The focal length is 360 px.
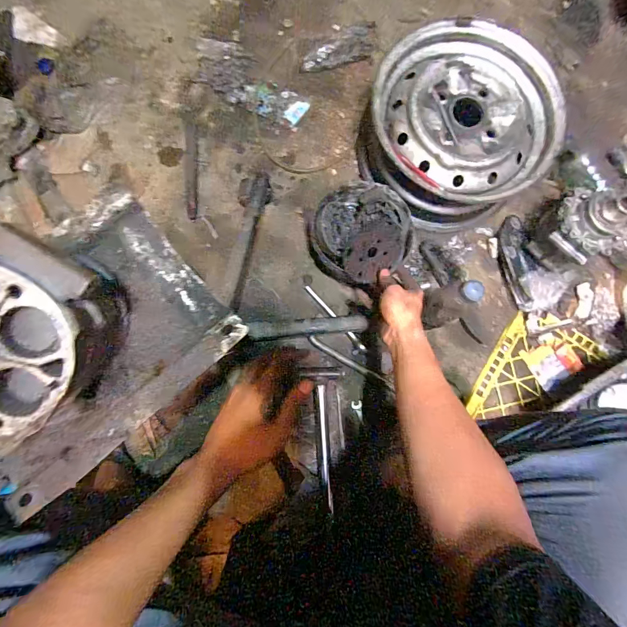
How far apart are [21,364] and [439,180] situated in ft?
2.17

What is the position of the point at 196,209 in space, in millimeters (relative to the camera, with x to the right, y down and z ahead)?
(-238, -210, 739)

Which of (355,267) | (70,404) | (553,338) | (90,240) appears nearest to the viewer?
(70,404)

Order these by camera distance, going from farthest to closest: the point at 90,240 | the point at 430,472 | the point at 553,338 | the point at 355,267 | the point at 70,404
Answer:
the point at 553,338, the point at 355,267, the point at 430,472, the point at 90,240, the point at 70,404

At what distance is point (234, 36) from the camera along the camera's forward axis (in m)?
0.79

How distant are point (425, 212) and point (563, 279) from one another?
322mm

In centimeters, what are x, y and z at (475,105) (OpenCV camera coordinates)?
(29.5, -37.9, 66.3)

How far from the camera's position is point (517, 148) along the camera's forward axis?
661 millimetres

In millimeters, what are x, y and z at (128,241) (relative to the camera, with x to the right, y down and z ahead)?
(-163, -63, 322)

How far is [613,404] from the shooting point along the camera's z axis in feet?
2.32

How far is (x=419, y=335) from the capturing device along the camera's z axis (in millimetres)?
490

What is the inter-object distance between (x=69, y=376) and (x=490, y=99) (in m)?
0.77

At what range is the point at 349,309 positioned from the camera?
722mm

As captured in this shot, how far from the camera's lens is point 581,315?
2.468ft

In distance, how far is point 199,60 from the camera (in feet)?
2.56

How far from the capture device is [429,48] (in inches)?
26.66

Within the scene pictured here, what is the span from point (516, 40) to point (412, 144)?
27.3 centimetres

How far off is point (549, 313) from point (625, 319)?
0.14 meters

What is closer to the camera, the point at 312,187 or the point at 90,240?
the point at 90,240

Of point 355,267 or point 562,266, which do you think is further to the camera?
point 562,266

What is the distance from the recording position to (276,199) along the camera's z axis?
0.76 m

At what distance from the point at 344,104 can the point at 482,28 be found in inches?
10.95

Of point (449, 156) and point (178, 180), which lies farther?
point (178, 180)
